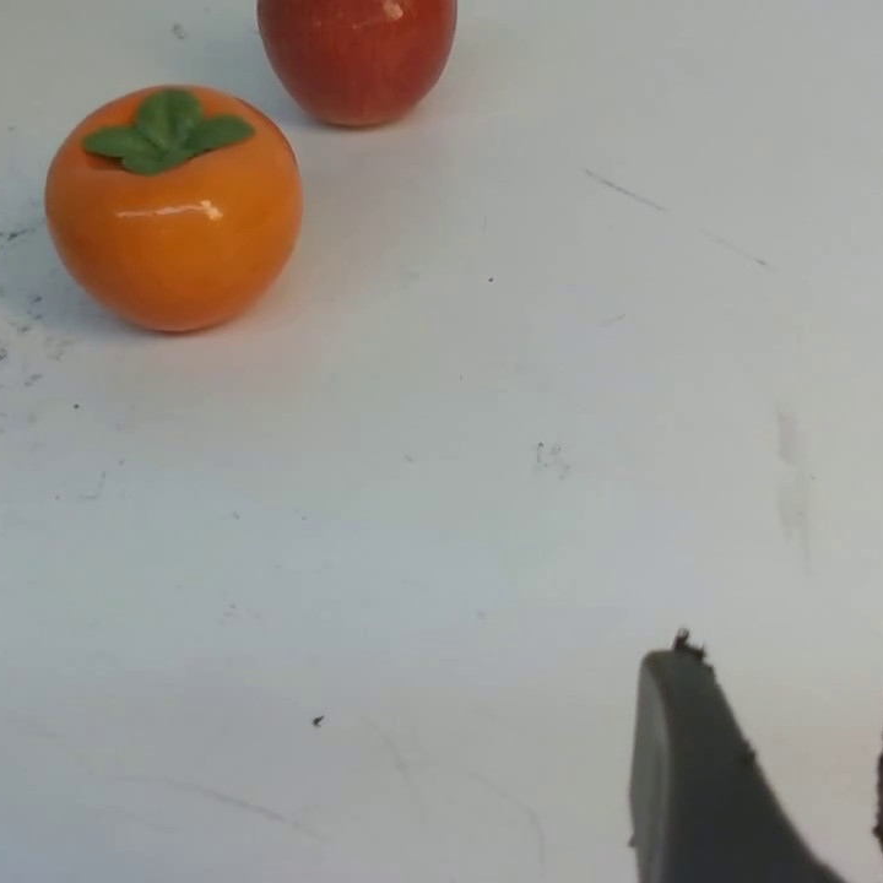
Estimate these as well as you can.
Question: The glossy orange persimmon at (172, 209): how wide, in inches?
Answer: Approximately 3.2 in.

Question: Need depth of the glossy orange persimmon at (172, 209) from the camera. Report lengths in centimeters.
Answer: It's about 33.3 cm away.

